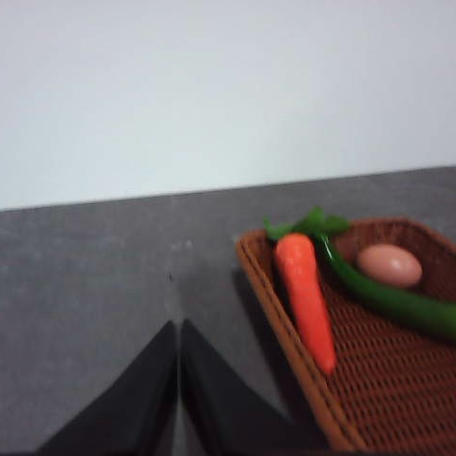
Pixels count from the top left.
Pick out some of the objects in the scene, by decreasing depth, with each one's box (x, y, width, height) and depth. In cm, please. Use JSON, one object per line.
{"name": "brown egg", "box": [356, 244, 66, 44], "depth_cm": 41.0}
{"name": "orange carrot", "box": [275, 233, 61, 142], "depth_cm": 39.6}

